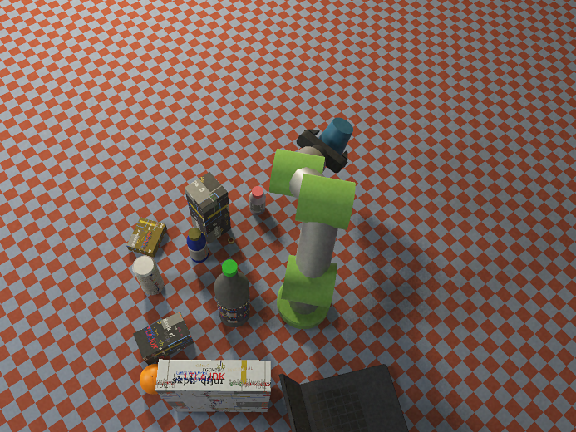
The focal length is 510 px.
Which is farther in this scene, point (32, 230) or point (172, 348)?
point (32, 230)

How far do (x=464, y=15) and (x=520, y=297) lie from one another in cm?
104.3

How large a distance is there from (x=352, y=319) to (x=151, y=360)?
49.1cm

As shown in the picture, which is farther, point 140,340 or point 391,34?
point 391,34

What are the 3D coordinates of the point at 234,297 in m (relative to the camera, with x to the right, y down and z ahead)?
(-0.112, 0.170, 1.075)

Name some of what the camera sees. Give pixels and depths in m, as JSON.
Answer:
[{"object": "bottle", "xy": [232, 295], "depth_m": 1.070}, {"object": "box", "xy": [214, 385], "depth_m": 0.912}]

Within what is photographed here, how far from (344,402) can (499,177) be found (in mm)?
799

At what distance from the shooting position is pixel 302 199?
101.5 cm

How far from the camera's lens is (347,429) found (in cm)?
114.7

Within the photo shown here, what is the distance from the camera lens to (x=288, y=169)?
3.604 ft

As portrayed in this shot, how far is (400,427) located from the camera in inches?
45.56

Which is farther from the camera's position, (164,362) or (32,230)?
(32,230)

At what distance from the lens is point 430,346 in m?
1.26

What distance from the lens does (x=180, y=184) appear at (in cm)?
142.8

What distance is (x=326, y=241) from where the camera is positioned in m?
1.06

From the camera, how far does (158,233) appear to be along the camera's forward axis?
132.3 centimetres

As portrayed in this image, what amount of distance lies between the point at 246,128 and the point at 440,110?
610 millimetres

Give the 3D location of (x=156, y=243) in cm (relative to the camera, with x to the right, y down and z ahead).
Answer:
(-33.8, 7.1, 131.1)
